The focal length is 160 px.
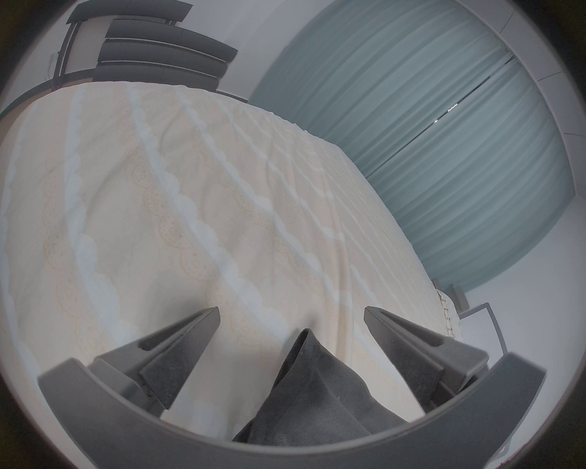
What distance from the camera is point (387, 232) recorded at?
0.541 meters

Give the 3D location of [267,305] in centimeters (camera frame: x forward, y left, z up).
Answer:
(11.3, 1.8, -5.4)

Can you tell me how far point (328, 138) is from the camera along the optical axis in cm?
137.1

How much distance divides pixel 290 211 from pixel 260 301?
118 millimetres

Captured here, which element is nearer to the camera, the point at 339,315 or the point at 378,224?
the point at 339,315

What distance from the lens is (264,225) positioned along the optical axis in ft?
0.507

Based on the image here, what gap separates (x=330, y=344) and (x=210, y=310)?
114 millimetres

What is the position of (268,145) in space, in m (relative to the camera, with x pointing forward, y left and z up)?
(0.266, 0.044, 0.165)

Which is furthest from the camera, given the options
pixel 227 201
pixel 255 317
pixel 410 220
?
pixel 410 220

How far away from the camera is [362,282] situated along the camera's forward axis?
0.737ft

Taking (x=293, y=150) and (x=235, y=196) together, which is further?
(x=293, y=150)

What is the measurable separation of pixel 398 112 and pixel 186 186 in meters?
1.659

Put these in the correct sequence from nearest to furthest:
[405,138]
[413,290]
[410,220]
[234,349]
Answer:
[234,349] → [413,290] → [405,138] → [410,220]

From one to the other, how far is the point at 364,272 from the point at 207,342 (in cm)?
24.1

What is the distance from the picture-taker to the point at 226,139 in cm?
19.4

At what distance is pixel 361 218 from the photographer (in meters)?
0.389

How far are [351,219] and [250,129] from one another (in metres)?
0.273

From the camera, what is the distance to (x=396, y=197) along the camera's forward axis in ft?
4.028

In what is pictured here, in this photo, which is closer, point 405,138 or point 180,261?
point 180,261

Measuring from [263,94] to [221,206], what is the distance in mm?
2257

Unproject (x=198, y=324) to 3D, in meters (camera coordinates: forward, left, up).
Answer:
(0.066, 0.047, -0.045)

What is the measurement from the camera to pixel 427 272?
1.307 metres

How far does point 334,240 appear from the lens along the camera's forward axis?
223 mm
